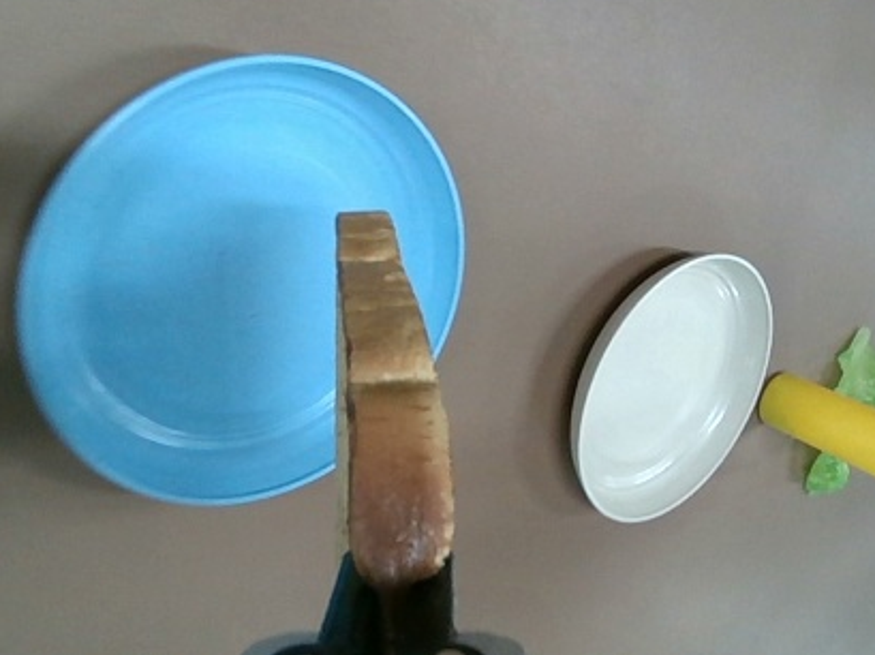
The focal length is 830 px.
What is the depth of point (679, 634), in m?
0.75
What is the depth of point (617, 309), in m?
0.53
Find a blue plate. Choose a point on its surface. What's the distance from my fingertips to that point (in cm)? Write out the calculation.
Where the fingertips would meet: at (395, 599), depth ≈ 16.4 cm
Blue plate: at (176, 285), depth ≈ 34.7 cm
Forward = object depth − fingertip depth = 34.7 − 16.4 = 18.3 cm
Right of the fingertips ≈ -10.3 cm
Down from the fingertips ≈ -6.2 cm
Total distance = √(forward² + right² + down²) = √(18.3² + (-10.3)² + (-6.2)²) = 21.9 cm
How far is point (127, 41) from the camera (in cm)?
31.1
